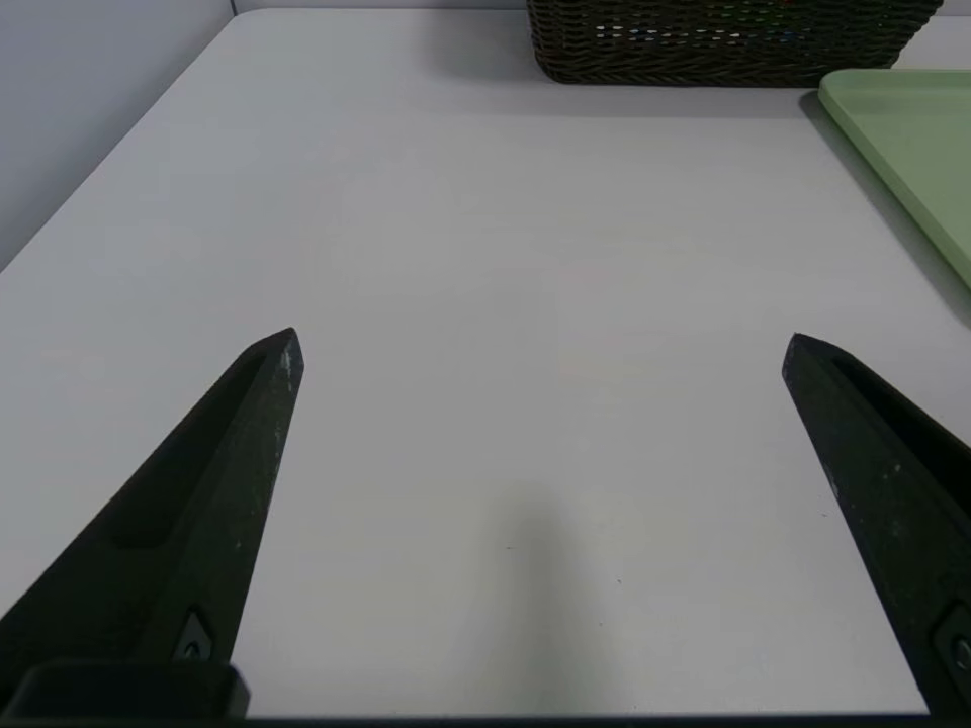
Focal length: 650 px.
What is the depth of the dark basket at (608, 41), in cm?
41.2
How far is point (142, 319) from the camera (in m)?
0.267
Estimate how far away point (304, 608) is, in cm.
18.0
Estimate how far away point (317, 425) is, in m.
0.226
